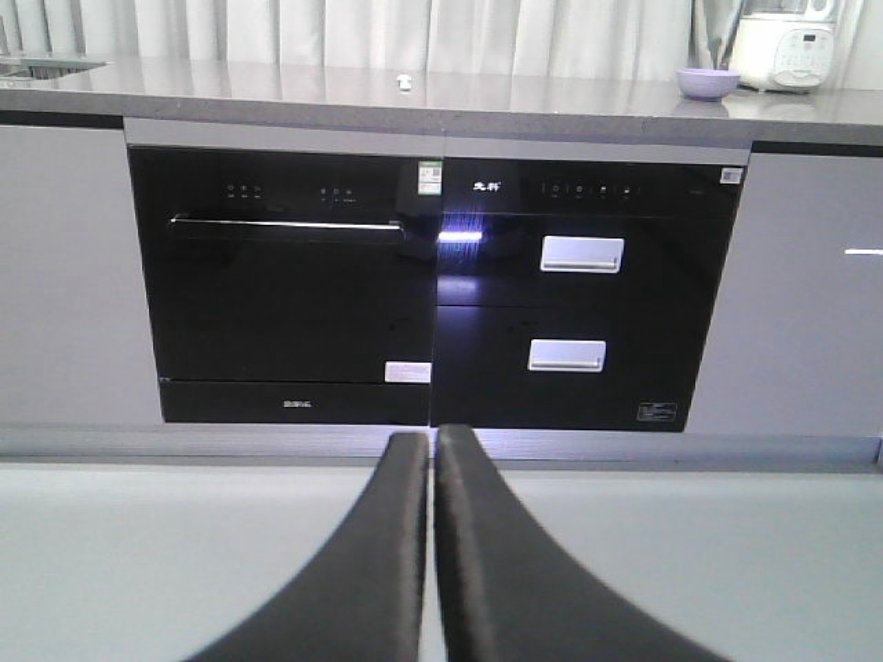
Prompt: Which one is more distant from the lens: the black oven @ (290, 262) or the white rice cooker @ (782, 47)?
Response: the white rice cooker

